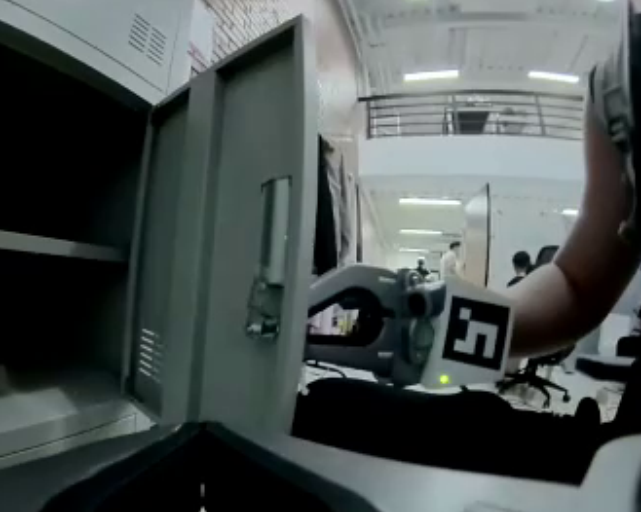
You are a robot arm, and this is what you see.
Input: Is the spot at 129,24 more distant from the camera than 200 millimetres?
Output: Yes
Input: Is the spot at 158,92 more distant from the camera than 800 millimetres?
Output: No
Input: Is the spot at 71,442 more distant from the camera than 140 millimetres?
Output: Yes
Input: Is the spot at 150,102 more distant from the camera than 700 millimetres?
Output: No
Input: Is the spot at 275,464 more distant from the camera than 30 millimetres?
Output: Yes
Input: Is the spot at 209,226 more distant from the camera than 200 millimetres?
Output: Yes
